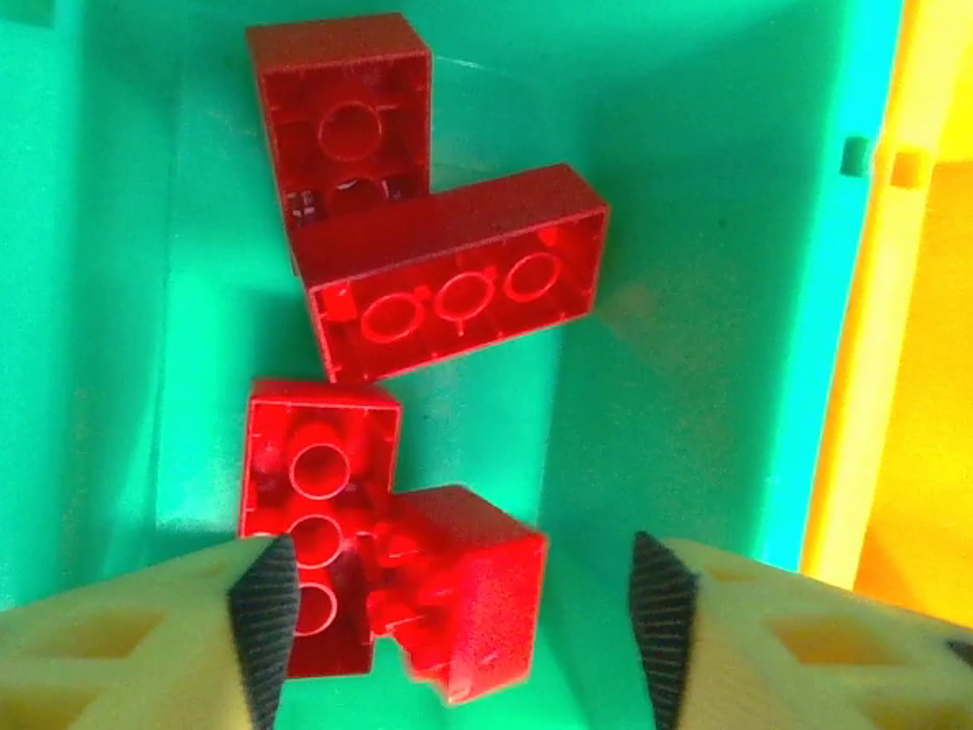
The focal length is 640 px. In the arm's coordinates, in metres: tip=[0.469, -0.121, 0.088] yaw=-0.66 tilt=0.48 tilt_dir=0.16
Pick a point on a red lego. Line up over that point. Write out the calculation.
Red lego: at (464, 591)
Spot straight below the gripper: (391, 465)
Gap right in the image ≈ 0.011 m
Gap up in the image ≈ -0.022 m
Image right, in the arm's axes = (cos(yaw), sin(yaw)) = (cos(-0.66), sin(-0.66)) = (0.790, -0.613)
Image up, in the arm's axes = (-sin(yaw), cos(yaw)) = (0.613, 0.790)
Move = gap right × image right + gap up × image up = 0.011 × (0.790, -0.613) + (-0.022) × (0.613, 0.790) = (-0.005, -0.024) m
New position = tip + move = (0.469, -0.121) + (-0.005, -0.024) = (0.464, -0.145) m
Length of the move = √((-0.005)² + (-0.024)²) = 0.025 m
Already lined up (within 0.02 m)? 0.025 ≥ 0.02, so no
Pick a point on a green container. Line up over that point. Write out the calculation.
Green container: at (669, 138)
Spot straight below the gripper: (391, 465)
Gap right in the image ≈ 0.055 m
Gap up in the image ≈ 0.068 m
Image right, in the arm's axes = (cos(yaw), sin(yaw)) = (cos(-0.66), sin(-0.66)) = (0.790, -0.613)
Image up, in the arm's axes = (-sin(yaw), cos(yaw)) = (0.613, 0.790)
Move = gap right × image right + gap up × image up = 0.055 × (0.790, -0.613) + 0.068 × (0.613, 0.790) = (0.085, 0.020) m
New position = tip + move = (0.469, -0.121) + (0.085, 0.020) = (0.554, -0.101) m
Length of the move = √(0.085² + 0.020²) = 0.087 m
Already lined up (within 0.02 m)? 0.087 ≥ 0.02, so no
